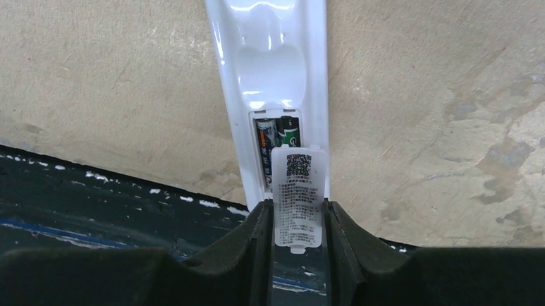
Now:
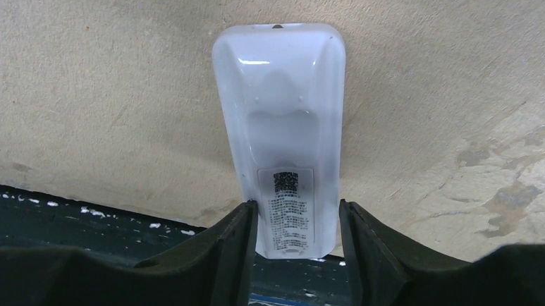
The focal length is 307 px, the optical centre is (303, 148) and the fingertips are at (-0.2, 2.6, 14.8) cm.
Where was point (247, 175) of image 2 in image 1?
[240, 123]
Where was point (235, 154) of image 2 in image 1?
[228, 97]
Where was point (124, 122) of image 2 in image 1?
[127, 77]
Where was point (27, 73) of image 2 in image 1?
[42, 29]
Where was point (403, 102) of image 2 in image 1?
[386, 50]
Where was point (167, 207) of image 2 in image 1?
[166, 171]
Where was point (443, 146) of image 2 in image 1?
[430, 98]
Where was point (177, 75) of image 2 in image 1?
[176, 27]
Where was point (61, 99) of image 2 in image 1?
[71, 55]
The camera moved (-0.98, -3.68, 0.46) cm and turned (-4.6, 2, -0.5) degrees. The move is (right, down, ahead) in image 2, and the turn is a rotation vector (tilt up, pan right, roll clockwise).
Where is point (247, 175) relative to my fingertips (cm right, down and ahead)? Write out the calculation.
In image 1: (240, 123)
Lens distortion: small
Without the rotation = (240, 123) rotated by (4.6, -2, 0.5) degrees = (228, 97)
Parallax in y = 97 - 175 = -78 px
Pixels from centre = 97 - 148 = -51 px
Depth = (focal length * move down - pixels from centre * move ahead) / parallax = (307 * (-3.68) - (-51) * 0.46) / (-78) = (-1129.76 - (-23.46)) / (-78) = -1106.3 / (-78) = 14.2 cm
Right of the camera = (x - centre x) * depth / focal length = (247 - 303) * 14.2 / 307 = -2.6 cm
Down from the camera = (y - centre y) * depth / focal length = (175 - 148) * 14.2 / 307 = 1.2 cm
Offset = (right, down, depth) - fingertips = (-2.6, 1.2, 14.2) - (-0.2, 2.6, 14.8) = (-2.4, -1.4, -0.6) cm
Is that point where the fingertips would close? maybe
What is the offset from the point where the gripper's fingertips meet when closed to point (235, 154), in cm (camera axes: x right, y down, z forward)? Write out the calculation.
In image 1: (228, 97)
Lens distortion: small
Without the rotation = (228, 97) rotated by (4.6, -2, 0.5) degrees = (216, 70)
Parallax in y = 70 - 154 = -84 px
Pixels from centre = 70 - 148 = -78 px
Depth = (focal length * move down - pixels from centre * move ahead) / parallax = (307 * (-3.68) - (-78) * 0.46) / (-84) = (-1129.76 - (-35.88)) / (-84) = -1093.88 / (-84) = 13.0 cm
Right of the camera = (x - centre x) * depth / focal length = (235 - 303) * 13.0 / 307 = -2.9 cm
Down from the camera = (y - centre y) * depth / focal length = (154 - 148) * 13.0 / 307 = 0.3 cm
Offset = (right, down, depth) - fingertips = (-2.9, 0.3, 13.0) - (-0.2, 2.6, 14.8) = (-2.7, -2.3, -1.8) cm
Is that point where the fingertips would close? no
